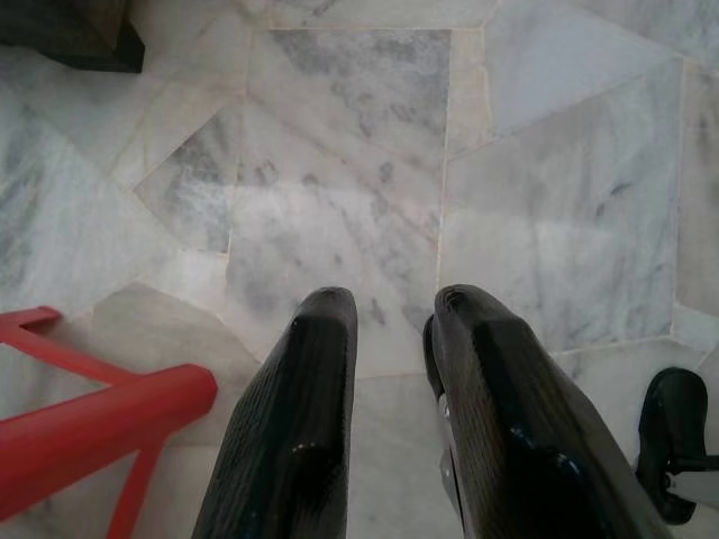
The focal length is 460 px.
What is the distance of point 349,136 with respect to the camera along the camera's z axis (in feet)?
2.220

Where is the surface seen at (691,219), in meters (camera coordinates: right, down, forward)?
(0.459, -0.061, 0.624)

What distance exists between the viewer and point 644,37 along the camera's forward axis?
2.134 ft

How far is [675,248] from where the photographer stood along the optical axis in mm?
623

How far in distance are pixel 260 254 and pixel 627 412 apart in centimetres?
55.9

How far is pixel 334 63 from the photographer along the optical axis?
2.255 ft

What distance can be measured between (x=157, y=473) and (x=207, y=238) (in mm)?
352

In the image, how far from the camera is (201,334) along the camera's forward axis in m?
0.668

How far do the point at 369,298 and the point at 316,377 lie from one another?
0.591 m

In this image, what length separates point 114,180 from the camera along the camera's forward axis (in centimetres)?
70.1

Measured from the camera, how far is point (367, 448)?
627 millimetres

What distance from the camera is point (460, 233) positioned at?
649mm

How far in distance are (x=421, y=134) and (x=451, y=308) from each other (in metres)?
0.619

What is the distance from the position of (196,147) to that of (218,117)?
5.8 centimetres

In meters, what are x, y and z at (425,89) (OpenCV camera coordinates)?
(0.096, -0.259, 0.673)

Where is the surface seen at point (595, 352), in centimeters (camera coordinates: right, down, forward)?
(32.5, 12.1, 62.1)

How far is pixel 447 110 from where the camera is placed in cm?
66.6

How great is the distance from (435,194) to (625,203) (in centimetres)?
26.6
